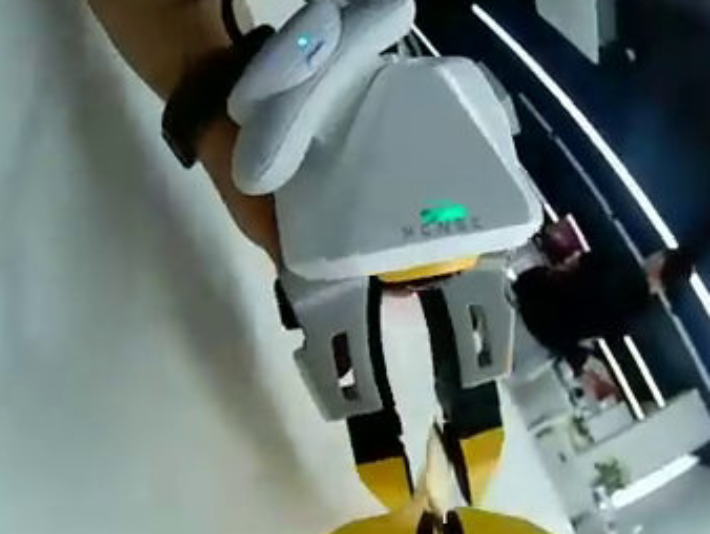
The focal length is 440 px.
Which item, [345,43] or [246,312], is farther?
[246,312]

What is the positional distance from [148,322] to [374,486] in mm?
120

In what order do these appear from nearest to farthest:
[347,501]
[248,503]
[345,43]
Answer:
[345,43] < [248,503] < [347,501]

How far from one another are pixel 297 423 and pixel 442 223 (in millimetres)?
156

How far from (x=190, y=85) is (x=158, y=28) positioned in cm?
3.6

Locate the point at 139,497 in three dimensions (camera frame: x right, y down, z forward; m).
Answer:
(-0.071, 0.068, 0.115)

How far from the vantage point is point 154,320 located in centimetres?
16.9

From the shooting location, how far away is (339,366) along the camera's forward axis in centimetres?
17.5

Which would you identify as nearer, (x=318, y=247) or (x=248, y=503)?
(x=318, y=247)

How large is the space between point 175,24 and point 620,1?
346.5cm

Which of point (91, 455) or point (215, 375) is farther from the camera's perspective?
point (215, 375)

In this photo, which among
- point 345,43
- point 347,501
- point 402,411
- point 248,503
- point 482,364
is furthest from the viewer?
point 402,411

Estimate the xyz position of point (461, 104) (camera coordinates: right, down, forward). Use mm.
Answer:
(25, -41, 103)

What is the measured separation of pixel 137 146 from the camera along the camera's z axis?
8.43 inches

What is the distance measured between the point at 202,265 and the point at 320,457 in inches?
4.55

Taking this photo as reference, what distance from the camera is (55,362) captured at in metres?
0.115

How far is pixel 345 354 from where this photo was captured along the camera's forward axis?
17.4 cm

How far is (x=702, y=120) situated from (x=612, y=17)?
104.5 centimetres

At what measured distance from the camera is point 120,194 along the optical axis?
18.6 cm

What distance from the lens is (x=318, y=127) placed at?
103 millimetres

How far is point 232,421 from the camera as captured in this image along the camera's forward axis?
0.177 meters

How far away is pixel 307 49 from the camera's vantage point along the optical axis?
0.092 m

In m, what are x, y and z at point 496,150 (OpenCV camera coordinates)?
(0.034, -0.029, 0.102)
